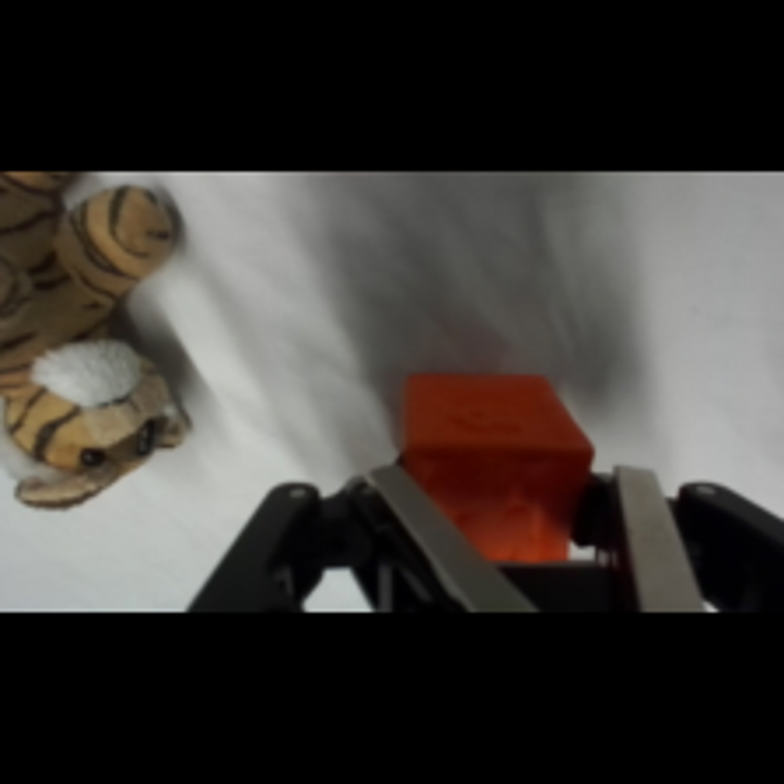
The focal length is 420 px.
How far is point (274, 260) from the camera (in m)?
0.164
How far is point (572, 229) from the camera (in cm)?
15.0
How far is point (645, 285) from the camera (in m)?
0.156
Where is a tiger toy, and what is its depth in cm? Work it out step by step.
Position in the image: (82, 411)
Edge pixels: (94, 201), (94, 495)
Span in the image = 495 - 201 = 294 px
True span ~ 10.1 cm
Distance from the camera = focal length * true span / span in the image = 420 * 10.1 / 294 = 14.4 cm
